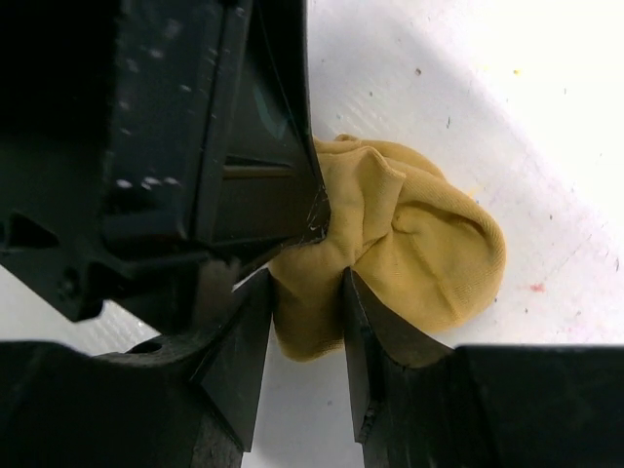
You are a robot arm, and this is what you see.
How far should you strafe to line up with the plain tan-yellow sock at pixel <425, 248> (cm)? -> Looks like 4.5 cm to the right.
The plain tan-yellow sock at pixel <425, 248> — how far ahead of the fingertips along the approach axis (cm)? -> Around 0.6 cm forward.
